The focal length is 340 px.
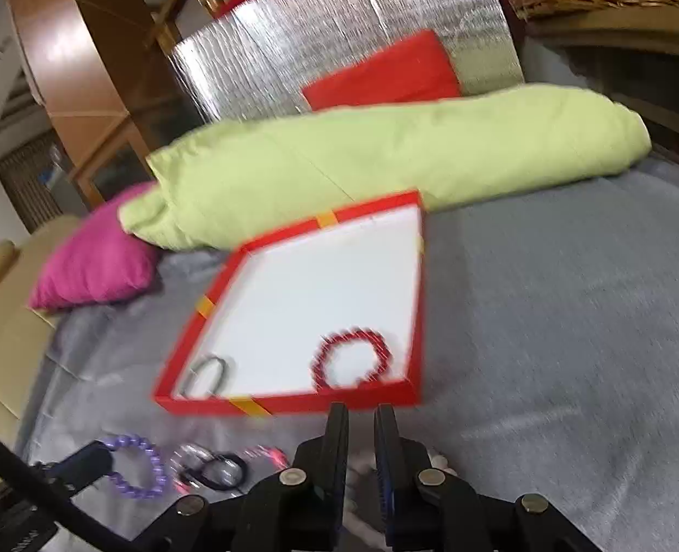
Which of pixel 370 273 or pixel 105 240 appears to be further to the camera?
pixel 105 240

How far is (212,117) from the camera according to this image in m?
0.995

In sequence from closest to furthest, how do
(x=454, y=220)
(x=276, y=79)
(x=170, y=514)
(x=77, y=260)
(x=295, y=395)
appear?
1. (x=170, y=514)
2. (x=295, y=395)
3. (x=454, y=220)
4. (x=77, y=260)
5. (x=276, y=79)

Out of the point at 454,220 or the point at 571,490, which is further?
the point at 454,220

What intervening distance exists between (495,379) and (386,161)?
297 mm

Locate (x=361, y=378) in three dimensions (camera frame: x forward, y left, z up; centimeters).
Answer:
(22.7, -1.6, -7.2)

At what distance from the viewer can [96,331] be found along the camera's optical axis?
0.602 m

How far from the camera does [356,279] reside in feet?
1.080

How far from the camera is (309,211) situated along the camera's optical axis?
0.444m

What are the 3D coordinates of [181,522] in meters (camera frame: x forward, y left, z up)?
(0.054, 0.037, -0.053)

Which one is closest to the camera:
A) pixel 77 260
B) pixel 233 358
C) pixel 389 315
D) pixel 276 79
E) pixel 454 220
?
pixel 389 315

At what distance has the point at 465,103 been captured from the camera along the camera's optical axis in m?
0.412

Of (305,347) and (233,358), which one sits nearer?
(305,347)

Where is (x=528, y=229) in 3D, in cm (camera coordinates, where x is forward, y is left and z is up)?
(29.6, -18.8, 5.2)

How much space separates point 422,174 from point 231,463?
0.358m

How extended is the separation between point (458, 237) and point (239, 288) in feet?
0.920

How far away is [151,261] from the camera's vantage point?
0.615 m

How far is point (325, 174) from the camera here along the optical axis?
1.387 ft

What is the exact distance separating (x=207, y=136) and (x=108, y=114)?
1.913 ft

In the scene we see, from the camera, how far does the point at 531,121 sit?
32.0 centimetres

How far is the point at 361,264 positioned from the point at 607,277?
0.779 ft

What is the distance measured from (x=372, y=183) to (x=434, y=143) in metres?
0.093

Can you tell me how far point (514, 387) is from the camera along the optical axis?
0.579 feet
